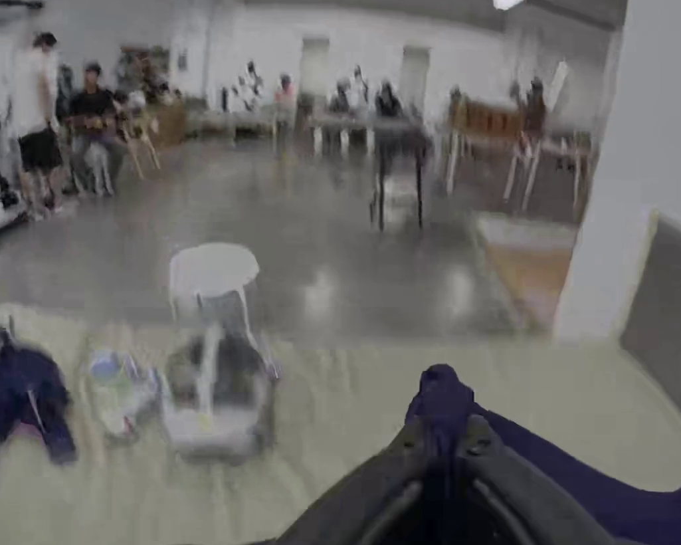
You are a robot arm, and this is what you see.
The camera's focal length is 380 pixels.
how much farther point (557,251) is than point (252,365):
6.7 feet
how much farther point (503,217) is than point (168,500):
10.1 feet
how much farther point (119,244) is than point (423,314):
2.3 feet
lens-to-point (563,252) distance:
9.1 feet
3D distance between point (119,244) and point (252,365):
8.3 feet
